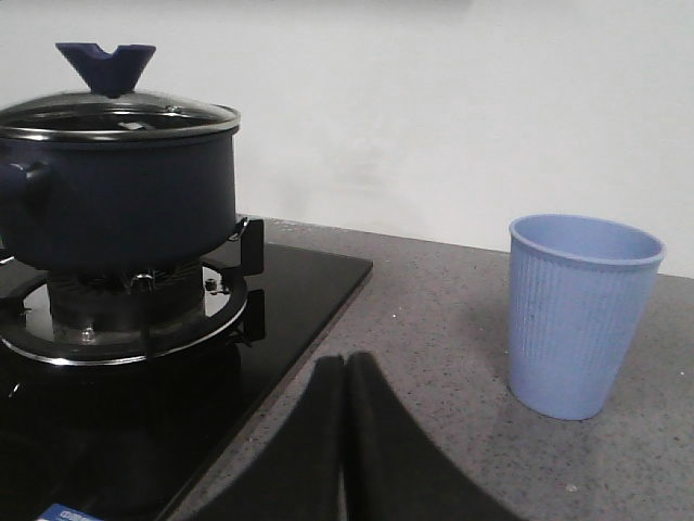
- Estimate the actual length of the light-blue ribbed cup seen at column 583, row 271.
[A] 5.7 cm
[B] 12.2 cm
- B
- How distant is the light-blue ribbed cup seen at column 583, row 271 from the pot seen at column 116, row 174?
[A] 17.9 cm
[B] 26.3 cm
- B
